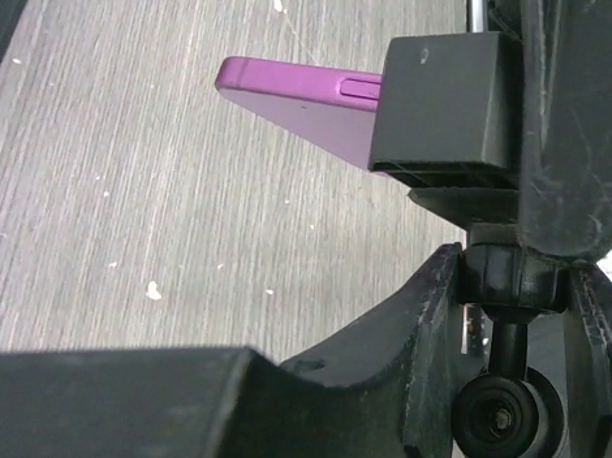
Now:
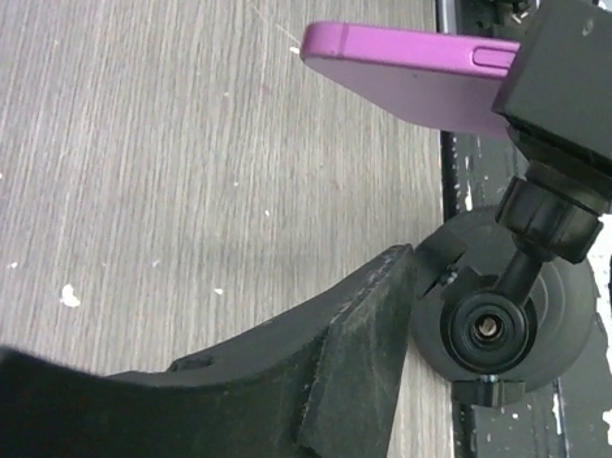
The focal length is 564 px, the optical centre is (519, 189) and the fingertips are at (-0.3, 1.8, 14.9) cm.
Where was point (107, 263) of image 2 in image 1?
[182, 265]
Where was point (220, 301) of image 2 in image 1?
[270, 300]
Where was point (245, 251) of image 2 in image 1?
[292, 258]
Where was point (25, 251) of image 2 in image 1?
[122, 254]
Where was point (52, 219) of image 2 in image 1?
[143, 228]
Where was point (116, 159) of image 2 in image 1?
[193, 180]
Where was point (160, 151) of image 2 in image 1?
[227, 174]
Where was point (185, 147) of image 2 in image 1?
[247, 170]
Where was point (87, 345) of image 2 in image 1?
[165, 332]
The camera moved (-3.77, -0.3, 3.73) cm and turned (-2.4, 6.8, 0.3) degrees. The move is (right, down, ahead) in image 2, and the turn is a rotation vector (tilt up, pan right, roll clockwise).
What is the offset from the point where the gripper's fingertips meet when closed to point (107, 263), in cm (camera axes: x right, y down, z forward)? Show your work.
Match in image 1: (182, 265)
Lens distortion: small, but the shift is too small to rely on once the turn is undone
Depth by eye ≈ 27.6 cm
Right of the camera ≈ -20.4 cm
Down from the camera ≈ 3.7 cm
From the fingertips = (right, down, depth) − fingertips = (-20.4, 3.7, 27.6) − (-0.3, 1.8, 14.9) = (-20.1, 1.9, 12.7) cm
Between the fingers? no
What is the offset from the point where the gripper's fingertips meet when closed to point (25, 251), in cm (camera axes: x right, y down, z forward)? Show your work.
Match in image 1: (122, 254)
Lens distortion: small
Corrected for the turn = (122, 254) rotated by (2.4, -6.8, -0.3) degrees = (15, 238)
Parallax in y = 238 − 251 = -13 px
Pixels from centre = 238 − 189 = 49 px
Depth = (focal length × move down − pixels from centre × move ahead) ÷ parallax = (564 × (-0.3) − 49 × 3.73) ÷ (-13) = (-169.2 − 182.77) ÷ (-13) = -351.97 ÷ (-13) = 27.1 cm
Right of the camera ≈ -24.1 cm
Down from the camera ≈ 3.1 cm
From the fingertips = (right, down, depth) − fingertips = (-24.1, 3.1, 27.1) − (-0.3, 1.8, 14.9) = (-23.8, 1.3, 12.2) cm
Between the fingers? no
